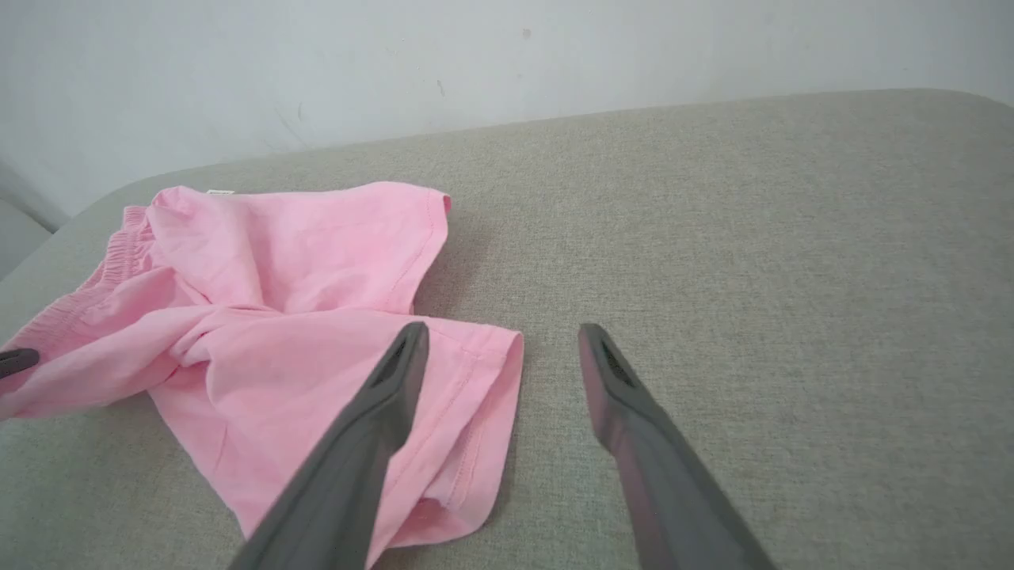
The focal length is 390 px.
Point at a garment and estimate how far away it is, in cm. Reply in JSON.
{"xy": [238, 313], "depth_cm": 19.7}
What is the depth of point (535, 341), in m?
0.201
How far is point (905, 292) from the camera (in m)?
0.186
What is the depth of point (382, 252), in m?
0.240
